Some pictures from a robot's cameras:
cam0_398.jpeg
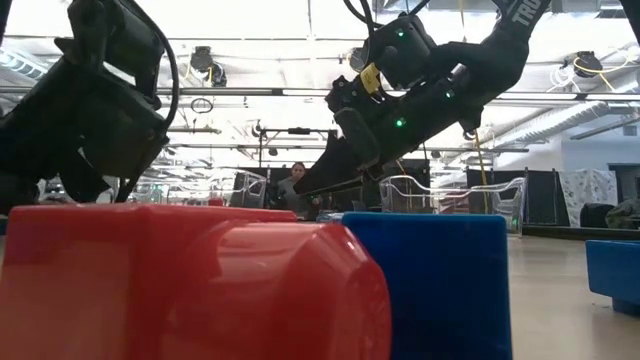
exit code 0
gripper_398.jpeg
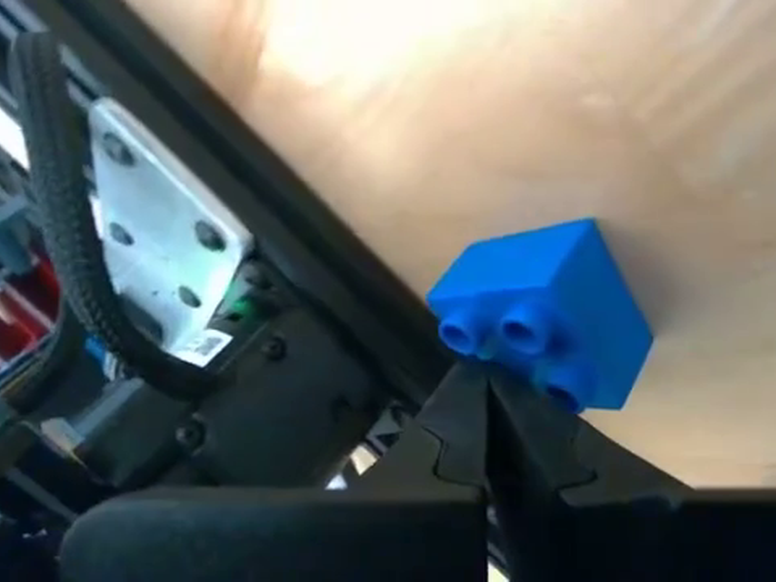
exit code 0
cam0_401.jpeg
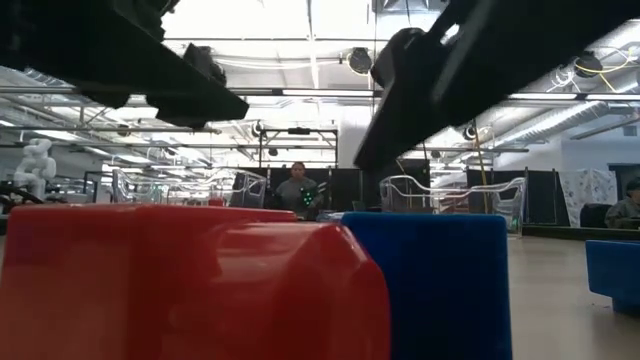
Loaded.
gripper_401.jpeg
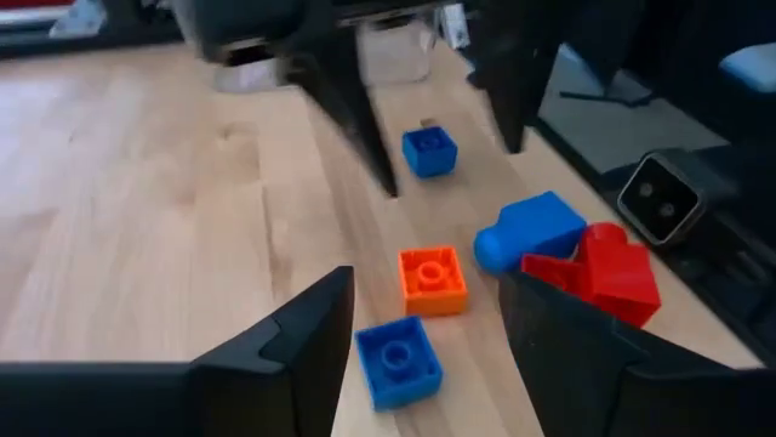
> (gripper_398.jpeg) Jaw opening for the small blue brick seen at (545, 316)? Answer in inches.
1.5 inches.
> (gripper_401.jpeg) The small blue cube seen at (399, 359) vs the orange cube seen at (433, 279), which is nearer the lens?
The small blue cube.
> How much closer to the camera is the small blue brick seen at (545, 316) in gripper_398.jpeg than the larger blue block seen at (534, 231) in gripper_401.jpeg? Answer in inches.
5.4 inches.
